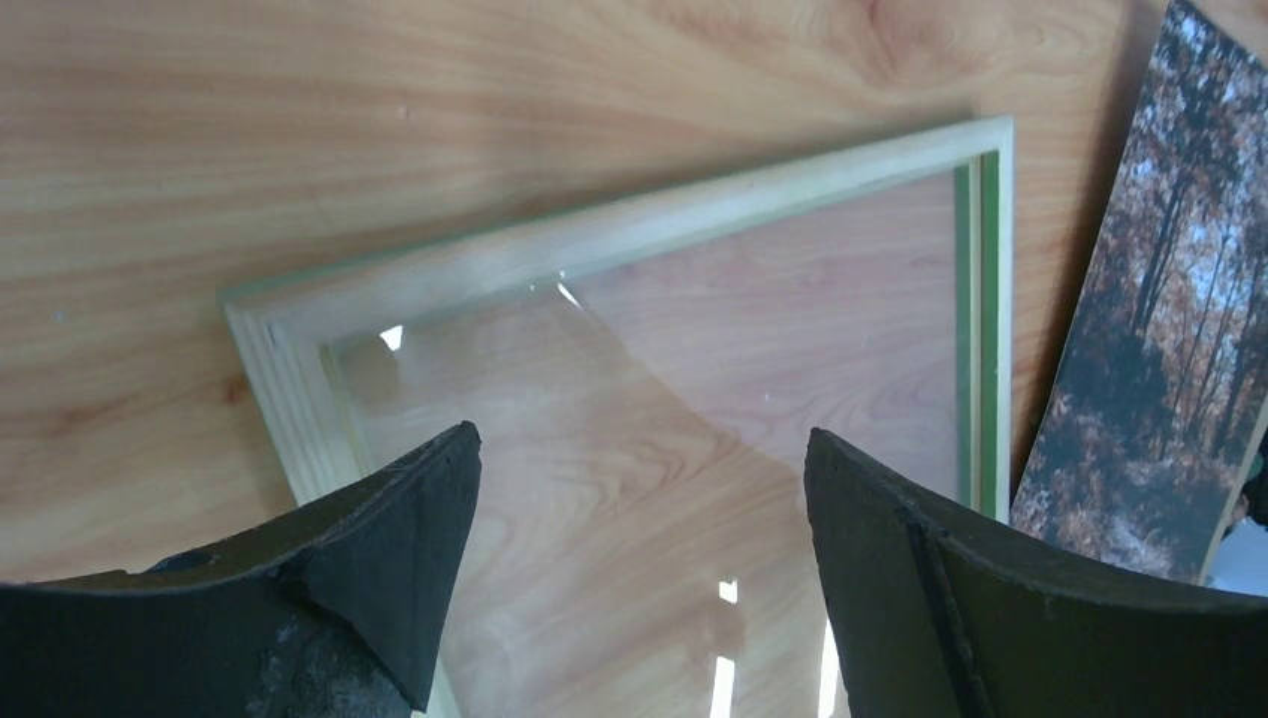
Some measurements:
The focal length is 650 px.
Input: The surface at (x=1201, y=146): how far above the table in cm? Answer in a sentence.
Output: It's 3 centimetres up.
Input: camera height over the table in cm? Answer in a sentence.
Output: It's 18 centimetres up.
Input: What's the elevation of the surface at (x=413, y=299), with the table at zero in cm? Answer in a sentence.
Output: Its height is 2 centimetres.
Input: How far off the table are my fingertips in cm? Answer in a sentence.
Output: The drop is 7 centimetres.
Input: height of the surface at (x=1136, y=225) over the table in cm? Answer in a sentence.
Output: It's 2 centimetres up.
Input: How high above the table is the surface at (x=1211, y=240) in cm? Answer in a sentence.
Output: Its height is 4 centimetres.
